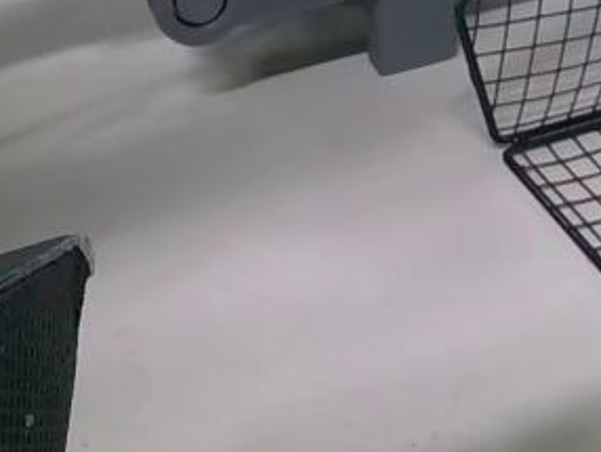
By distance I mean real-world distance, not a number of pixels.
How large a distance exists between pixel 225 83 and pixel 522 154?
0.140 meters

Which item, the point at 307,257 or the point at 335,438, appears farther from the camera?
the point at 307,257

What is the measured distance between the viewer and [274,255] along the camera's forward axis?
0.296 metres

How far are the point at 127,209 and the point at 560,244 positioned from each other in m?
0.162

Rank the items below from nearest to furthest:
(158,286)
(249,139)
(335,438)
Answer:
(335,438) → (158,286) → (249,139)

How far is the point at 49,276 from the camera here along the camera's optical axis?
3.45 inches

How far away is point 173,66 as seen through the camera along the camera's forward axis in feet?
1.314

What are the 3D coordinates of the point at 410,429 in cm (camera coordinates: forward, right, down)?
(24.0, 3.2, 5.9)

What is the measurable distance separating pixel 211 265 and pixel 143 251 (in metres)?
0.027

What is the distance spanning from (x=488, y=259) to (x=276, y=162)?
0.098m

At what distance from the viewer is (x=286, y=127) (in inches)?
14.06

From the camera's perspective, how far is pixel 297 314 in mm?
274

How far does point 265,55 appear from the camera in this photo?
40.1 centimetres

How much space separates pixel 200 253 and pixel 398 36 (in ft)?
0.465

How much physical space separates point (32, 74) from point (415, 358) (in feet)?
0.814

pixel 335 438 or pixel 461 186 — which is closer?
pixel 335 438

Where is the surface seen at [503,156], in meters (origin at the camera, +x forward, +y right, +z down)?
(0.329, 0.080, -0.028)

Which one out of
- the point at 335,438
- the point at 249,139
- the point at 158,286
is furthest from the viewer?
the point at 249,139

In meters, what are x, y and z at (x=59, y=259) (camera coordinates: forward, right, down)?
(0.091, -0.026, 0.004)

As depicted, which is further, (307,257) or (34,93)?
(34,93)

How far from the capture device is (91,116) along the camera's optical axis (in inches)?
14.66

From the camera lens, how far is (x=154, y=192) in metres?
0.330

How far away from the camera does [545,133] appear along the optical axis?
1.107ft
